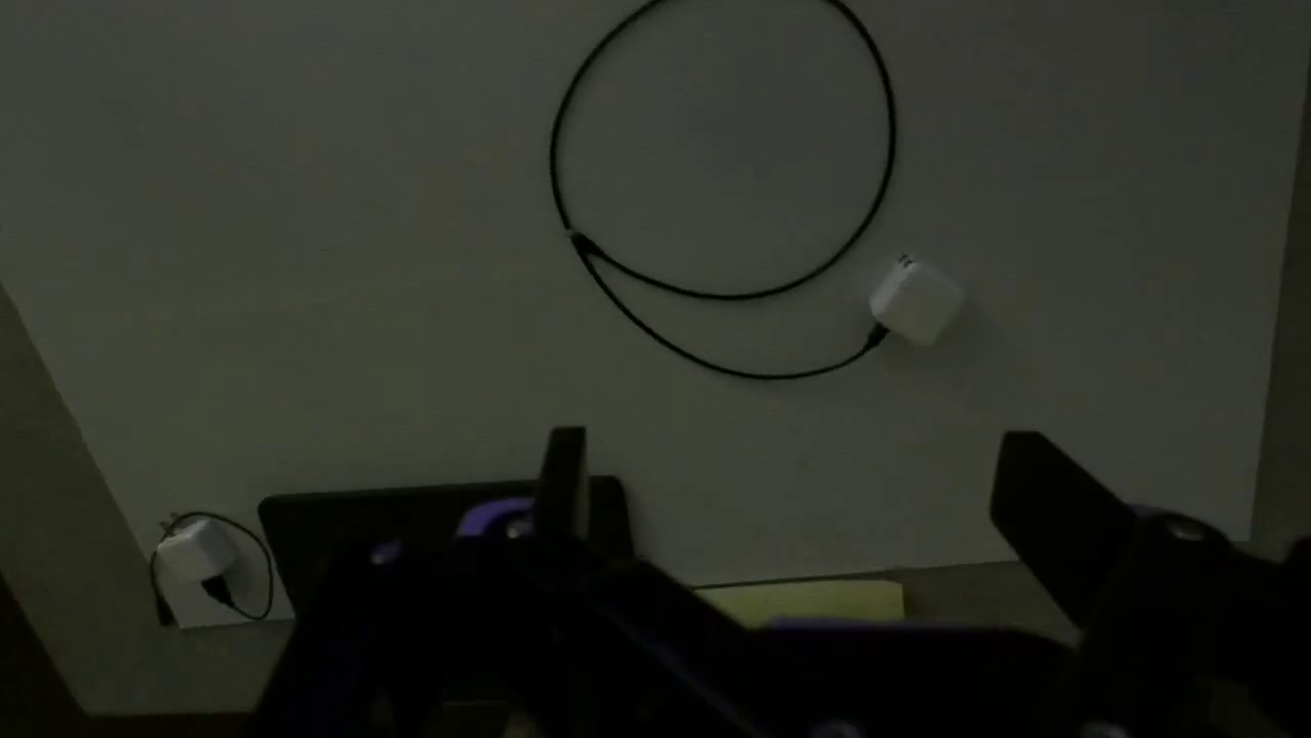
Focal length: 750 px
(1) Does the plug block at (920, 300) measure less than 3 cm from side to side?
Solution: Nope.
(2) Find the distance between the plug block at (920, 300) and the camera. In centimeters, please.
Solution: 47.8 cm.
